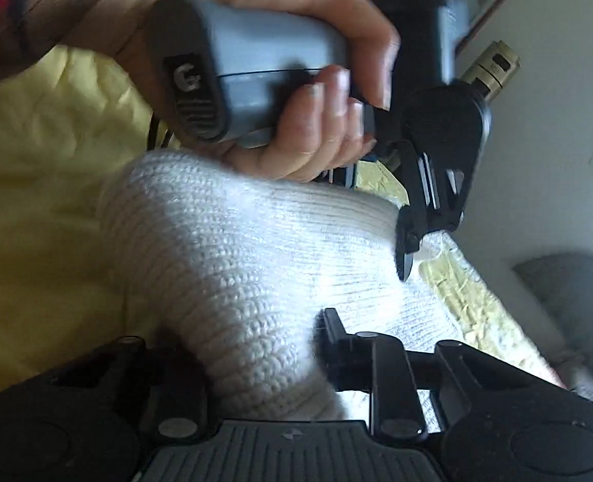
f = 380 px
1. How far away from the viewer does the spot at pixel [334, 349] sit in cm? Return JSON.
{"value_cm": 9.6}
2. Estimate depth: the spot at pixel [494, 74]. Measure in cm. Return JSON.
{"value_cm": 107.6}
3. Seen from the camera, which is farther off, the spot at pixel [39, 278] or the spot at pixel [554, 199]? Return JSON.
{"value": "spot at pixel [554, 199]"}
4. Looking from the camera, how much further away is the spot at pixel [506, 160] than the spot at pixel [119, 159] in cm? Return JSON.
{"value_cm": 100.1}
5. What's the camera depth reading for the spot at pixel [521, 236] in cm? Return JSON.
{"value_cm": 121.4}
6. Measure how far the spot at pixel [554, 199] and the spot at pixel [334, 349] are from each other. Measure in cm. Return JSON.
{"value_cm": 140.0}
